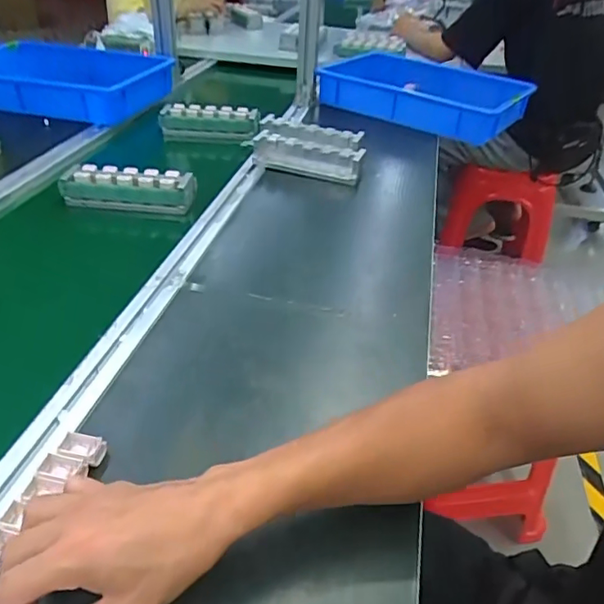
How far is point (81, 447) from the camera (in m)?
0.423
